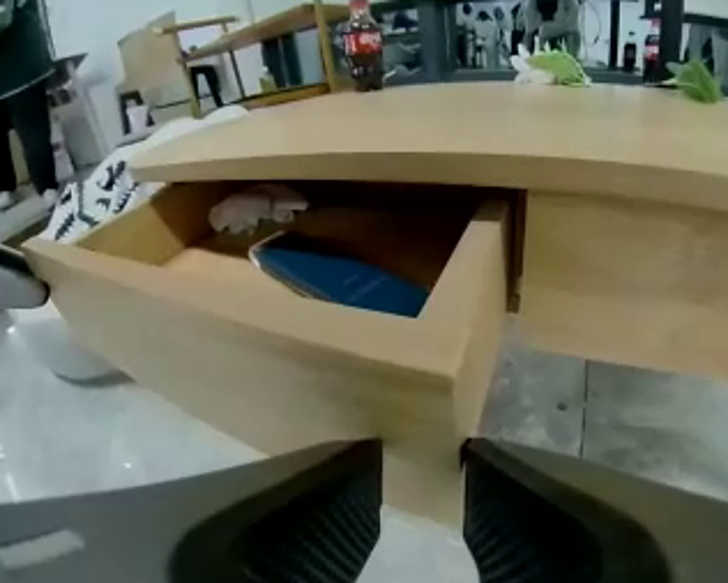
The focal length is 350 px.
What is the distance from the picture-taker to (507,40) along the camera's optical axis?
108.8 centimetres

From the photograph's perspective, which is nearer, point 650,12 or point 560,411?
point 560,411

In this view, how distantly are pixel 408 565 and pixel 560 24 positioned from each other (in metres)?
1.63

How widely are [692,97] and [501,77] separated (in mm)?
1090

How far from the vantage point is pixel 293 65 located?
5.643 feet

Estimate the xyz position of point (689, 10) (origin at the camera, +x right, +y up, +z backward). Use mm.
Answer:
(989, 888, -589)

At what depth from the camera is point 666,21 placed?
0.42m

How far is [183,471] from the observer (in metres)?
0.55

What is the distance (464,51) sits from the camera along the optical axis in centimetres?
121.9

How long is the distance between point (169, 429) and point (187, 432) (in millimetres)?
46

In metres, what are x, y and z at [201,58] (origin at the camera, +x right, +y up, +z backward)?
(-0.663, 0.880, -1.158)

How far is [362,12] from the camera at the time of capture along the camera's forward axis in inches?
18.32

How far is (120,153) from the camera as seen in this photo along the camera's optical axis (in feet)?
3.54

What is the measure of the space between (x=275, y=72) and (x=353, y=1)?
1.47m

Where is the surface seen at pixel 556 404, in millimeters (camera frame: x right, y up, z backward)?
(330, -205, -538)

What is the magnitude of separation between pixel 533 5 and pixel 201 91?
4.484 feet

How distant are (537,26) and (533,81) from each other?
103.5 centimetres

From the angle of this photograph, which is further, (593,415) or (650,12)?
(650,12)

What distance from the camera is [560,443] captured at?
19.05 inches

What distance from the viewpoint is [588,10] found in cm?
88.2
